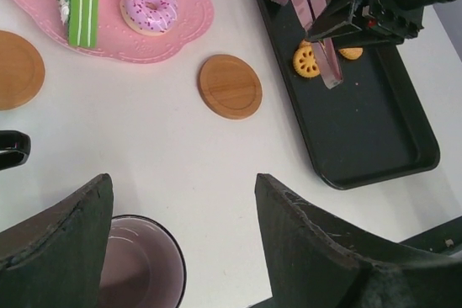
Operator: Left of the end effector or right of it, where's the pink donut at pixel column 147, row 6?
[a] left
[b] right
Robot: a
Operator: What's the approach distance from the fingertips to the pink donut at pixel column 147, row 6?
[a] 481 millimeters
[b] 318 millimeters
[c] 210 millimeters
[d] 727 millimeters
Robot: b
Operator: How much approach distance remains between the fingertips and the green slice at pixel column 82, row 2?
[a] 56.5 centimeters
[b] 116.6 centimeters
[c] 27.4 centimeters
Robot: c
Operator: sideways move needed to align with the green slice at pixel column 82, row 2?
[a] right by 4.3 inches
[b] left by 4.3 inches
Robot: b
